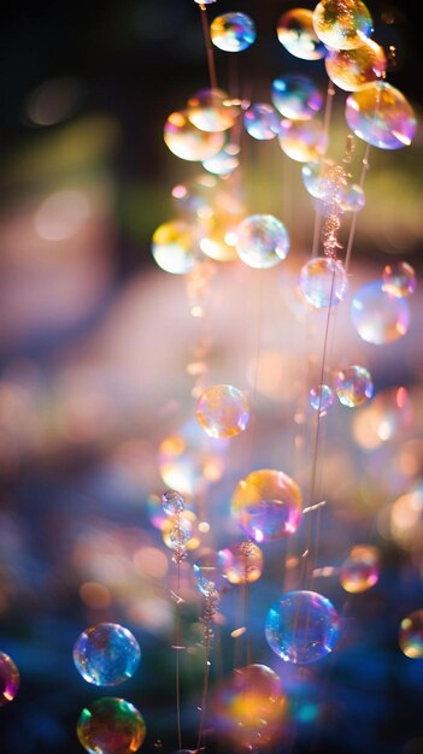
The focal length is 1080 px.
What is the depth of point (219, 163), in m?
0.433
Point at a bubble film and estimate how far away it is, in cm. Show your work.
Pixel: (266, 505)
Edge pixels: (262, 470), (272, 539)
Apparent span = sqrt((272 - 262)^2 + (539 - 470)^2) = 70 px
True span: about 2.4 cm
Distance = focal length * true span / apparent span = 1080 * 2.4 / 70 = 37.0 cm
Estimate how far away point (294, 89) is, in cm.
41.7
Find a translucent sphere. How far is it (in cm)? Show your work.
Pixel: (301, 626)
Edge pixels: (268, 641), (336, 613)
Apparent span = sqrt((336 - 268)^2 + (641 - 613)^2) = 74 px
True span: about 2.4 cm
Distance = focal length * true span / apparent span = 1080 * 2.4 / 74 = 35.0 cm
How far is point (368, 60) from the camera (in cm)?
36.2
